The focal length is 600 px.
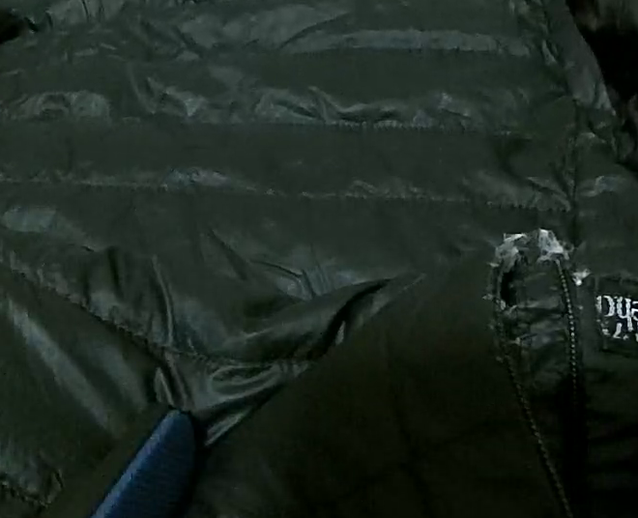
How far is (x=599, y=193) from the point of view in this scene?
16.6cm

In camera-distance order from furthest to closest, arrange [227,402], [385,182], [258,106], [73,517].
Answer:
[258,106] → [385,182] → [227,402] → [73,517]

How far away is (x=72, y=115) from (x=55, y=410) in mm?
139

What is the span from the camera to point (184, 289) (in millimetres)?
150

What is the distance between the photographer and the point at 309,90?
0.216 metres

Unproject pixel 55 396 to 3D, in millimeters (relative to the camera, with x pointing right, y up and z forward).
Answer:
(-66, -33, 133)

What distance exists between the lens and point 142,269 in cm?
15.7

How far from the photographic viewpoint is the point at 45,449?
4.86 inches

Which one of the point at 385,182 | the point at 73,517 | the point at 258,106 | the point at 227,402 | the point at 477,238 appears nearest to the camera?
the point at 73,517

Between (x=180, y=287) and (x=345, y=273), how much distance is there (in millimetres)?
43

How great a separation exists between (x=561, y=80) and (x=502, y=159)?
57mm

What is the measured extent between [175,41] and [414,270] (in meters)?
0.164

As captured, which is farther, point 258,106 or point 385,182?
point 258,106

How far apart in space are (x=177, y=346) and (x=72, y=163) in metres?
0.098

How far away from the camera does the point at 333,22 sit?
0.238 metres

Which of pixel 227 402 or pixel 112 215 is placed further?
pixel 112 215

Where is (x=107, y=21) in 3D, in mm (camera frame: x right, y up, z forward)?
(-114, 118, 276)

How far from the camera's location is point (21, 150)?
21.1cm

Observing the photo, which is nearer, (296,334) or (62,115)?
(296,334)

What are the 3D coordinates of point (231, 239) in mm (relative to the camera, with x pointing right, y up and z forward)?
(-24, 5, 165)

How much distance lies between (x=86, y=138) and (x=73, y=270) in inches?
2.88

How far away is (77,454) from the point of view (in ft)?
0.407

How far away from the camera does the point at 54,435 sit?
0.126 m
